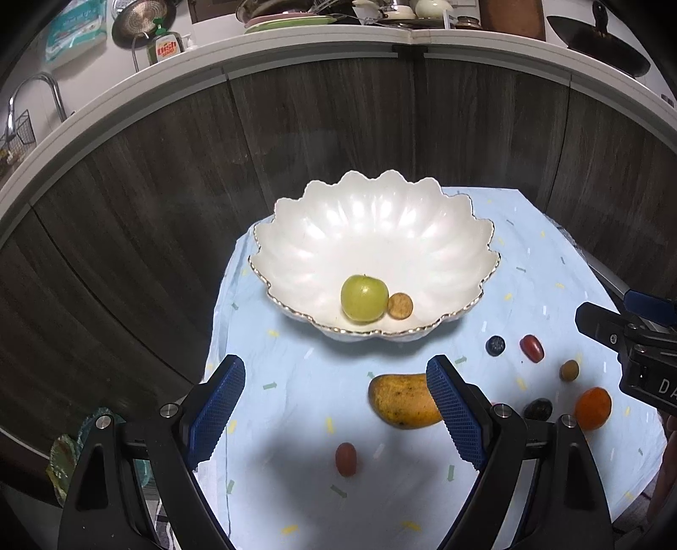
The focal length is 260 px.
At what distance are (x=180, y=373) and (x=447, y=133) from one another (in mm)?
910

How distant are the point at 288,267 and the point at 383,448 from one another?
22.8cm

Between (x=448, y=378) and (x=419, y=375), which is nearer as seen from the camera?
(x=448, y=378)

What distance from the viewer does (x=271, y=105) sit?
0.362 metres

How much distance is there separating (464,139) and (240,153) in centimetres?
48.5

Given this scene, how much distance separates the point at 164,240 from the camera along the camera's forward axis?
0.387 m

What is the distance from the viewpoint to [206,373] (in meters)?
0.253

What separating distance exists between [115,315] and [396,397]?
530mm

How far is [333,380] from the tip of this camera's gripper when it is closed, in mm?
120

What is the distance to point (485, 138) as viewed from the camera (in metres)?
0.432

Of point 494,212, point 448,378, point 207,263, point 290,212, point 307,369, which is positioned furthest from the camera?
point 207,263

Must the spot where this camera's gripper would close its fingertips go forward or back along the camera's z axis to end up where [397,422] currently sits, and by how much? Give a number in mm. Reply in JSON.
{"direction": "forward", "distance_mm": 55}

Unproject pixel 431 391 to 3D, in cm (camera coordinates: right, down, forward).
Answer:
(4.3, 4.6, 10.5)

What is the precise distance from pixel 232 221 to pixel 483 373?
46.7 cm

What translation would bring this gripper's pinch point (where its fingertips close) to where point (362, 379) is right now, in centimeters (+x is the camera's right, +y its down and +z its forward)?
(2.6, 5.2, 10.5)

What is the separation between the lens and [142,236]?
35.5 cm

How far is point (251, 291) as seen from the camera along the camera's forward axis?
32.0 cm

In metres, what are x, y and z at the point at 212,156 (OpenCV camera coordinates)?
(-0.206, -0.221, 0.360)

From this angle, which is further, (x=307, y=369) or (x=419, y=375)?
(x=307, y=369)

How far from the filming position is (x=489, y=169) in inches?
18.49

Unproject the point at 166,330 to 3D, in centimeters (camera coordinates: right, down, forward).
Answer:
(-37.7, 9.5, 48.5)

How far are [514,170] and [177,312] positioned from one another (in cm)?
78.3

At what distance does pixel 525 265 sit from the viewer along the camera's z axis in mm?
295

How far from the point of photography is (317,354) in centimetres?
25.8

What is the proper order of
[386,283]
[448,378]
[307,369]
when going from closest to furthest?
[448,378] < [307,369] < [386,283]

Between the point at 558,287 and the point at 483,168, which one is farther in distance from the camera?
the point at 483,168

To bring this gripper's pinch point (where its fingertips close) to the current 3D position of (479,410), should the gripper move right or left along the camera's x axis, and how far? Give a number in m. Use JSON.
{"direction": "right", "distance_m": 0.047}
